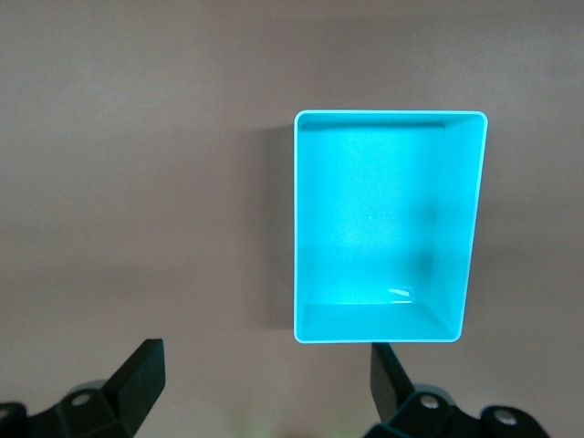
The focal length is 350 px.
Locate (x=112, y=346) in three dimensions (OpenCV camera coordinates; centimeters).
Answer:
(-29.0, 20.1, 55.9)

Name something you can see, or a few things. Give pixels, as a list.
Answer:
- cyan bin [299, 227]

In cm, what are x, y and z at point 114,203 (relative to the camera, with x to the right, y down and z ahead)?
(-26.0, -2.5, 50.8)

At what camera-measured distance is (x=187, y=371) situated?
569 millimetres

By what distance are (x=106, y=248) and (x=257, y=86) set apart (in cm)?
32.4

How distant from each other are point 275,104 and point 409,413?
0.436 meters

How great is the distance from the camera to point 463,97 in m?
0.475

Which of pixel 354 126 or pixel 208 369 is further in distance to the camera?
pixel 208 369

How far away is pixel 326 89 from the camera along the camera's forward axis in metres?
0.473

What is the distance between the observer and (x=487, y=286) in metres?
0.536

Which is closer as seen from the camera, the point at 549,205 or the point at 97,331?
the point at 549,205

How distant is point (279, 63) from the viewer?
0.465 m

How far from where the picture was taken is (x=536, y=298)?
0.538 meters

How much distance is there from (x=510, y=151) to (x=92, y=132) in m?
0.583

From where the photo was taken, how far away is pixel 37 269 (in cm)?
53.1

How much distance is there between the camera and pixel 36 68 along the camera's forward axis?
18.44 inches

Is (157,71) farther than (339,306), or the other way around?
(339,306)

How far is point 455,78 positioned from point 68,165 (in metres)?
0.548
